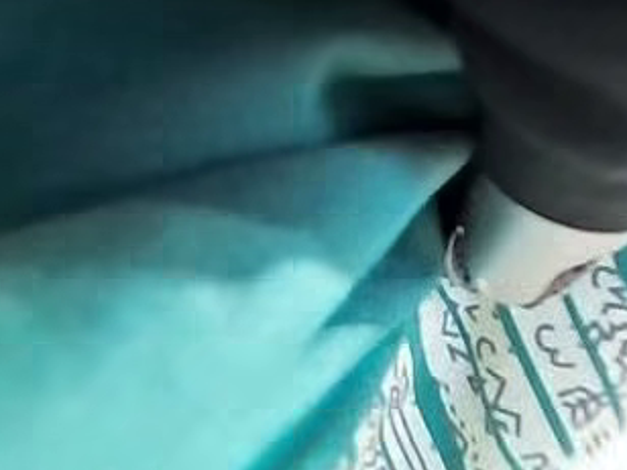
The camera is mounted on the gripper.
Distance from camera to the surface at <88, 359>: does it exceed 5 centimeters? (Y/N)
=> Y
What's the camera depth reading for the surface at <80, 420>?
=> approximately 9.6 centimeters
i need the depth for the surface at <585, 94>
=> approximately 8.1 centimeters
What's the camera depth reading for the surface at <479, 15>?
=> approximately 8.2 centimeters
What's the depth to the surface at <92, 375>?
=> approximately 9.5 centimeters
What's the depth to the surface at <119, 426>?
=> approximately 9.8 centimeters
